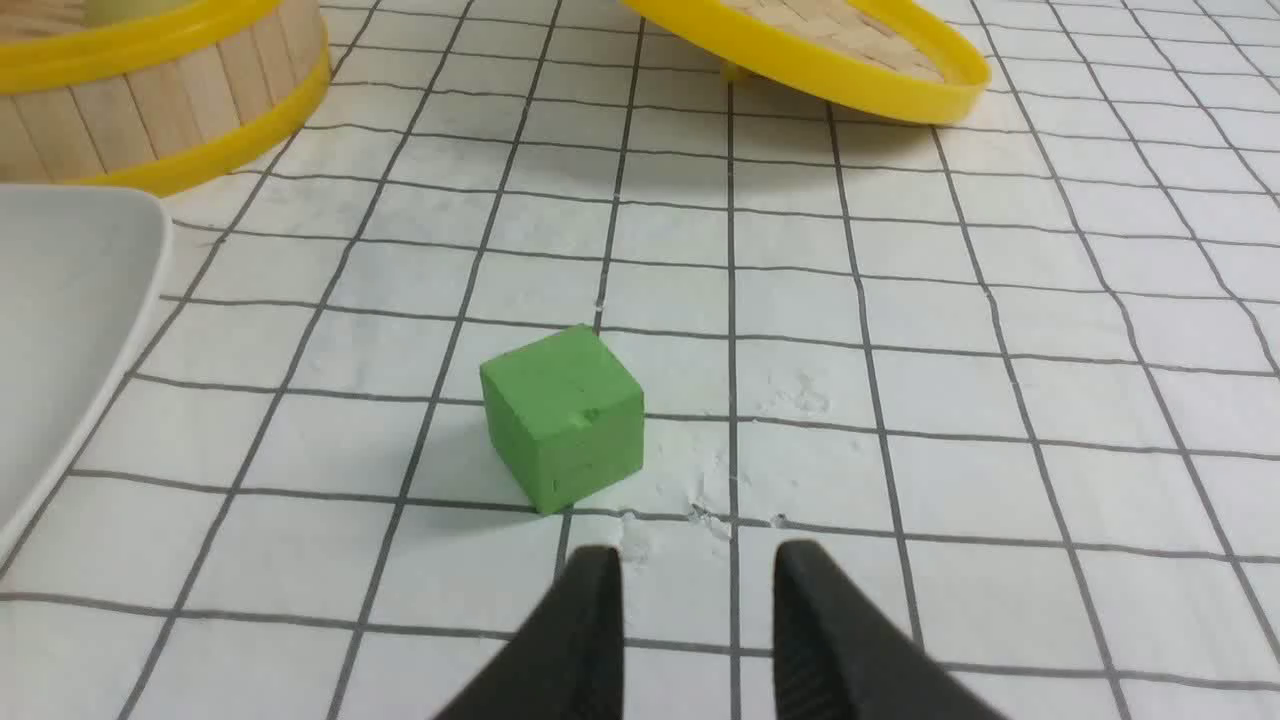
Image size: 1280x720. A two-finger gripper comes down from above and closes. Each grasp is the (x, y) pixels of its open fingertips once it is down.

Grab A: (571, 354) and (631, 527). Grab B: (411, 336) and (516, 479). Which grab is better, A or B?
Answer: A

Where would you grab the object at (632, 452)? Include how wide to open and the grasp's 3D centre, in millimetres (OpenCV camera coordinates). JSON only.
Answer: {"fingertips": [[437, 482], [664, 390]], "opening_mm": 75, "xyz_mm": [-30, 17, 271]}

